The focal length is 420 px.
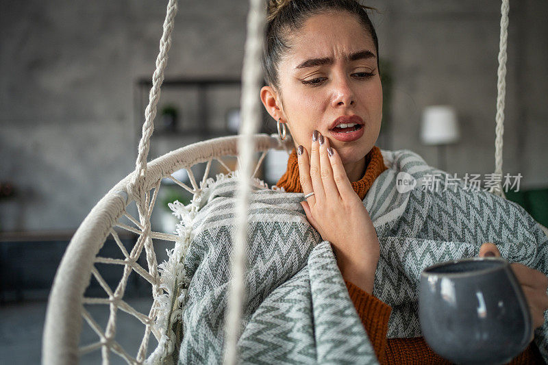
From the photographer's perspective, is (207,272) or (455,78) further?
(455,78)

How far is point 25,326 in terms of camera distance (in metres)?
2.88

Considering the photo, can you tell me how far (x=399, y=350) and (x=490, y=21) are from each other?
4353 millimetres

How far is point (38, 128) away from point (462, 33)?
422cm

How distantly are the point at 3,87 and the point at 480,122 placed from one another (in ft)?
15.2

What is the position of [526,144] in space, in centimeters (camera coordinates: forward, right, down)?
(426, 258, -39)

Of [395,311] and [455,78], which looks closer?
[395,311]

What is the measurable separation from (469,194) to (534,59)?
13.7ft

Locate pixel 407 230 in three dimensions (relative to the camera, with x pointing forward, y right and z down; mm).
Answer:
(819, 262, 94)

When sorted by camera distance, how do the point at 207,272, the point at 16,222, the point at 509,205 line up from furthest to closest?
the point at 16,222, the point at 509,205, the point at 207,272

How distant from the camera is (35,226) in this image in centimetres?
397

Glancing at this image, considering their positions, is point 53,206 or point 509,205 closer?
point 509,205

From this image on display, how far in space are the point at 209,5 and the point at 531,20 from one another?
10.6ft

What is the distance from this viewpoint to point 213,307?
24.8 inches

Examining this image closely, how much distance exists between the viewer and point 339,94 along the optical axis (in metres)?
0.79

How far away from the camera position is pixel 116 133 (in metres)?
4.00

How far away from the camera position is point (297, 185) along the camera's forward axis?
92 cm

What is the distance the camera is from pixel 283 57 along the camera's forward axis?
874 mm

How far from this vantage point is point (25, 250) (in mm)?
3455

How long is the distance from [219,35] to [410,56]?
1918 millimetres

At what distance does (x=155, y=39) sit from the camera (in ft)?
13.2

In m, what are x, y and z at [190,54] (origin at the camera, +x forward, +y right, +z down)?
(4.06, -0.82, -1.25)

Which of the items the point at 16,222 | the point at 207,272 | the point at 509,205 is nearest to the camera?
the point at 207,272
